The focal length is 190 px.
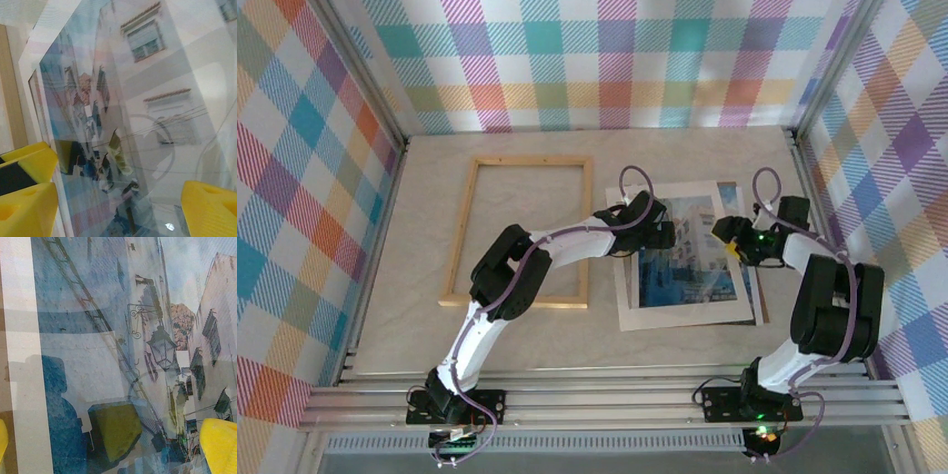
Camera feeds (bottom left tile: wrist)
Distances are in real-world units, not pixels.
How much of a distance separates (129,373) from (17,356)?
0.211 feet

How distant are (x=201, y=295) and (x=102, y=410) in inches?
4.40

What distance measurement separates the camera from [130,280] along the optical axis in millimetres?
126

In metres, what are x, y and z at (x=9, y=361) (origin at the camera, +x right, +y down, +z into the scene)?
(-0.054, 0.003, 0.092)

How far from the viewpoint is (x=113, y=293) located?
12.0 cm

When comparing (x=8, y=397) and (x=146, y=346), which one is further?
(x=146, y=346)

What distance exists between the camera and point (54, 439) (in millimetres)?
96

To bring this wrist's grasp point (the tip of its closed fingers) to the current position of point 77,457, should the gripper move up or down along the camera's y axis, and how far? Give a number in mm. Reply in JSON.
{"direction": "down", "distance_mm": 19}

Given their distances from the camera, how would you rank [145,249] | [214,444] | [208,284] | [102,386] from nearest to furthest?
[214,444] < [102,386] < [145,249] < [208,284]

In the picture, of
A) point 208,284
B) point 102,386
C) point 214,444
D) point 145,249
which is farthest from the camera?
point 208,284

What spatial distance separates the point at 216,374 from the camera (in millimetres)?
147

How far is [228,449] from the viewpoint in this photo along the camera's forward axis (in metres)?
0.08

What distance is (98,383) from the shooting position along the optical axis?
111 millimetres

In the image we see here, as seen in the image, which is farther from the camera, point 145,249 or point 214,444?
point 145,249

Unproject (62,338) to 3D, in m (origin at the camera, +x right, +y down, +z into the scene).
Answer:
(-0.031, -0.009, 0.104)

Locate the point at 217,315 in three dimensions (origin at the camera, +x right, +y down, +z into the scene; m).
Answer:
(0.076, -0.031, 0.155)

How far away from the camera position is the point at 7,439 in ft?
0.30

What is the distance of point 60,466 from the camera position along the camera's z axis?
3.78 inches

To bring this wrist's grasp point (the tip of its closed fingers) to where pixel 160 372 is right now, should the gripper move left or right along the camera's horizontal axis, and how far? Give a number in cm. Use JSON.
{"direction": "right", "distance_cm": 3.4}

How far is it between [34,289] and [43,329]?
0.072ft

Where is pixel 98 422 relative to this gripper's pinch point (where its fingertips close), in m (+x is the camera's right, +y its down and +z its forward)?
(-0.003, 0.002, 0.015)

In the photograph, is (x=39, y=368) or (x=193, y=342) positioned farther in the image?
(x=193, y=342)

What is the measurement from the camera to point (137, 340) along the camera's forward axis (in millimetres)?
124

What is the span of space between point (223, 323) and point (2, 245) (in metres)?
0.16

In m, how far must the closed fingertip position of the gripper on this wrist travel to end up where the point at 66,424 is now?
0.02

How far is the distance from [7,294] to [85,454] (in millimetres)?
94

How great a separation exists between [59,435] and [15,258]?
0.10 metres
